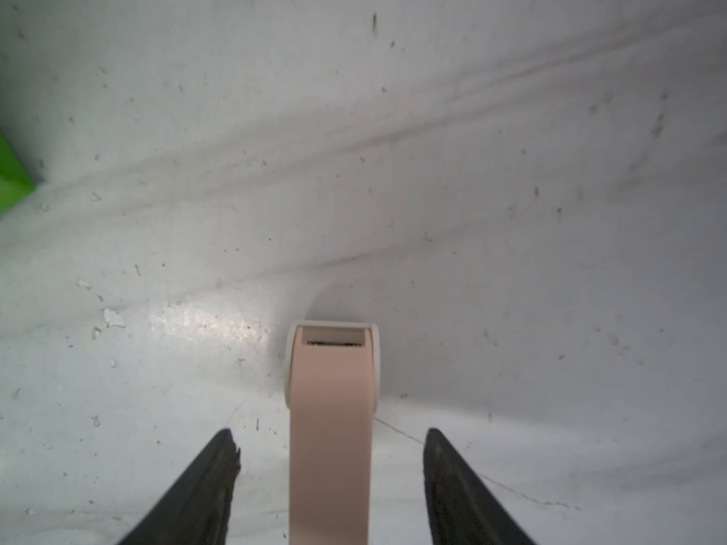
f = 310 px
What's the camera depth reading for the pink stapler seen at (332, 373)? In centimetres, please. Use a full sentence. The camera is separated from the pink stapler seen at (332, 373) by 8.9 cm.
What's the camera depth reading for the spot at (105, 361)? In centimetres, please. Use a full sentence. The camera's distance to the spot at (105, 361) comes out to 10.9 cm.
distance camera the spot at (447, 516)
In centimetres, please. Use a full sentence. The photo places the spot at (447, 516) at a depth of 8.2 cm.
How far back from the lens is the spot at (130, 243)? In centimetres, please. Use a full sentence. Relative to the camera, the spot at (130, 243) sits at a depth of 9.8 cm.
How much distance separates the camera from the spot at (121, 364)? In centimetres, please. Use a full sentence. In camera coordinates, the spot at (121, 364) has a depth of 11.0 cm.
